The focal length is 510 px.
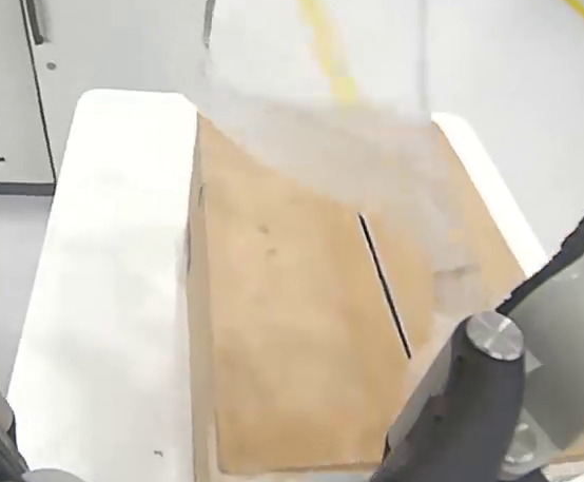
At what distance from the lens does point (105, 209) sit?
0.562m

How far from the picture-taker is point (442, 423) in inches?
3.10

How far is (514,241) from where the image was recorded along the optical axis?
0.664 meters

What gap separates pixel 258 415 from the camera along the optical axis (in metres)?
0.304

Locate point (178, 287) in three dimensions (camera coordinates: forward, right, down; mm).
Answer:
(526, -116, 58)

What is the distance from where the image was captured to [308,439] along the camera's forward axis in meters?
0.303

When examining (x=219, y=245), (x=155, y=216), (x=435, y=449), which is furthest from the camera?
(x=155, y=216)

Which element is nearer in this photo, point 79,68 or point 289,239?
point 289,239

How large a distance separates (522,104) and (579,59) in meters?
0.512

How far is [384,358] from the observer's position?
1.120 ft

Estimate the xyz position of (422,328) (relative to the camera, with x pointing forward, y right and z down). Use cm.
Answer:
(35.9, 8.0, 5.9)

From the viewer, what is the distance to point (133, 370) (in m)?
0.466

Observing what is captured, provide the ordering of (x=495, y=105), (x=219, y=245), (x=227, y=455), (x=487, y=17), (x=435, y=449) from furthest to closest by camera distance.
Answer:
(x=487, y=17), (x=495, y=105), (x=219, y=245), (x=227, y=455), (x=435, y=449)

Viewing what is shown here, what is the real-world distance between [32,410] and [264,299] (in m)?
0.235

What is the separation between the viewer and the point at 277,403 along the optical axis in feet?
1.019

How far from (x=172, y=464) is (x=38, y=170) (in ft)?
3.275

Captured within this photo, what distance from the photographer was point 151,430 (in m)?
0.443

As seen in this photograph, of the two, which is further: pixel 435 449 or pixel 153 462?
pixel 153 462

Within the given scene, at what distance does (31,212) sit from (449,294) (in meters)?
1.153

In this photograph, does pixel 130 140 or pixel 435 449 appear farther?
pixel 130 140

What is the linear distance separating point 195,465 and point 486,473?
0.396 metres

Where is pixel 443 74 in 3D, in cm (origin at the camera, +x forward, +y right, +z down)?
(198.6, 57.4, -59.5)

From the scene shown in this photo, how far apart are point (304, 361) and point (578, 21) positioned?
2700 millimetres
